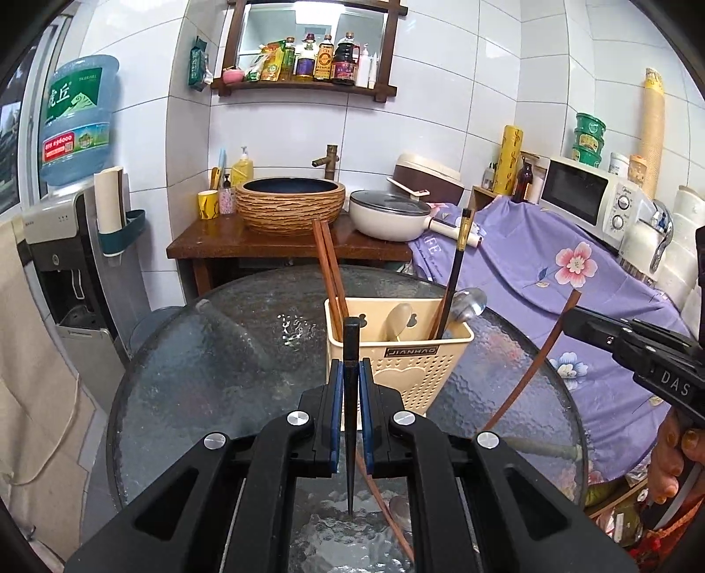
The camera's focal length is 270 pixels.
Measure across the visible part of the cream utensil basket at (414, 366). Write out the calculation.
Actual size ≈ 13.1 cm
Opposite edges: (357, 297), (448, 376)
Size in the image = √((448 - 357)² + (376 - 297)²) = 121 px
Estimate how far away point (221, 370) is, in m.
0.36
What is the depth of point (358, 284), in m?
0.63
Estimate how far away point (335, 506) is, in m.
0.23
